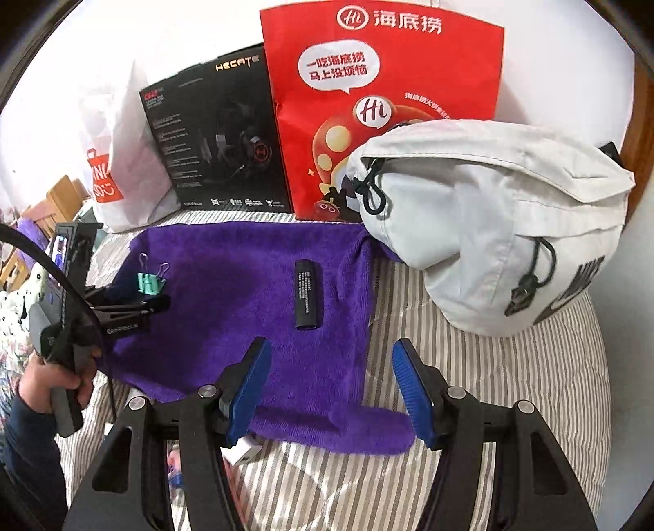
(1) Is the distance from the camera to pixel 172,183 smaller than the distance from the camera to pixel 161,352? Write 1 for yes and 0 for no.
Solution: 0
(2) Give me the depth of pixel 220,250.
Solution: 29.7 cm.
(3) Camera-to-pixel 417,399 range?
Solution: 8.0 cm.
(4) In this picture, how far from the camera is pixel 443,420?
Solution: 6.5 cm.
